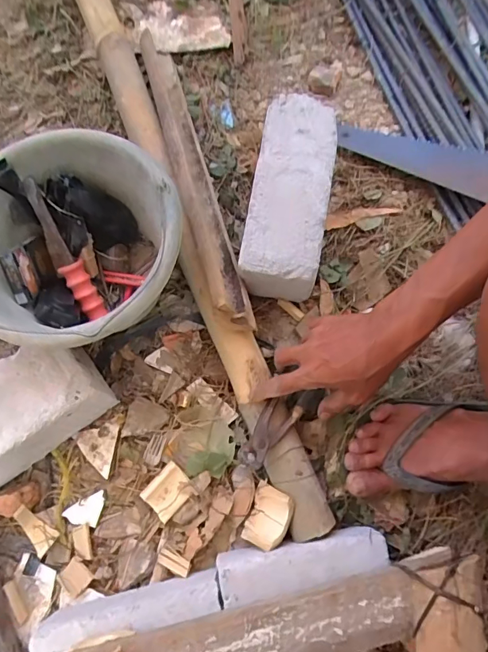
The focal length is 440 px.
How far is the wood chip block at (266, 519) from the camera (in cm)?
52.0
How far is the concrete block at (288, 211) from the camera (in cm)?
60.8
